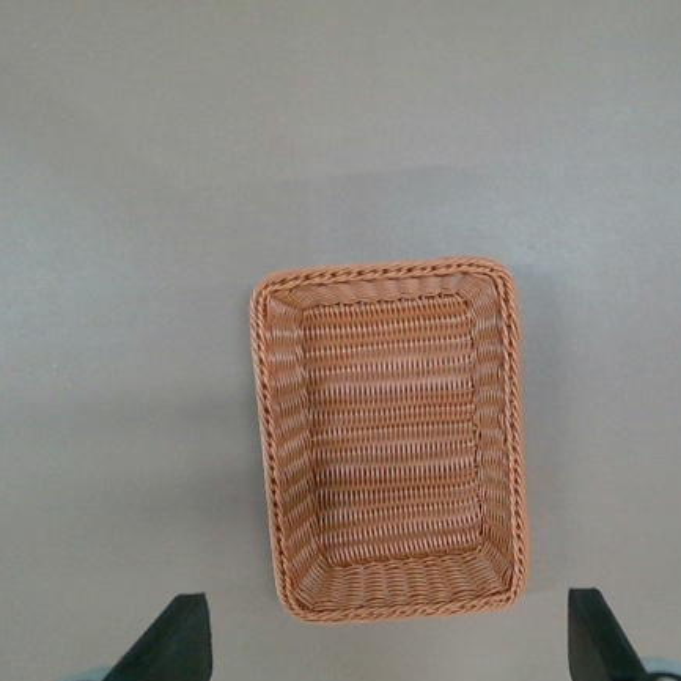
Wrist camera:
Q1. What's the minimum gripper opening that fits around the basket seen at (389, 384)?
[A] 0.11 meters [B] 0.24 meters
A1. [B]

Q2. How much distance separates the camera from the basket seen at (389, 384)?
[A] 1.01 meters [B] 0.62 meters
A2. [B]

